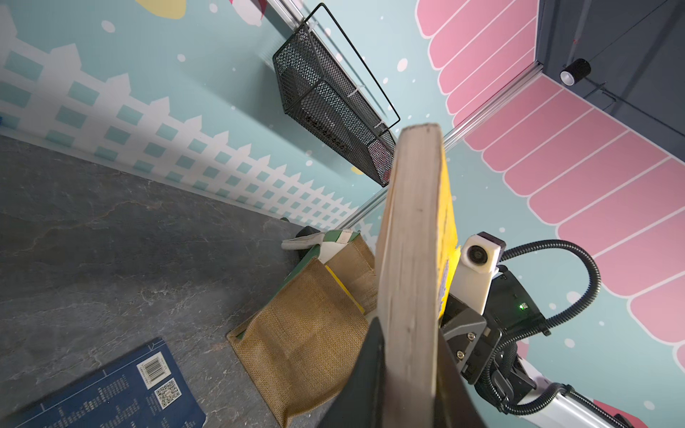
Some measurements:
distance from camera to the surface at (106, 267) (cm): 34.0
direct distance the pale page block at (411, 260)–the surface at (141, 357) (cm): 41.5
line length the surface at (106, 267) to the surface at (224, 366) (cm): 22.3
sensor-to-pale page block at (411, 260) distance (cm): 7.1
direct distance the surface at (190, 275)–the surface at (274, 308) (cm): 17.0
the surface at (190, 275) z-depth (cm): 42.9
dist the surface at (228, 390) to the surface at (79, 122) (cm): 48.1
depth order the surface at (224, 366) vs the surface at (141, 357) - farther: surface at (224, 366)
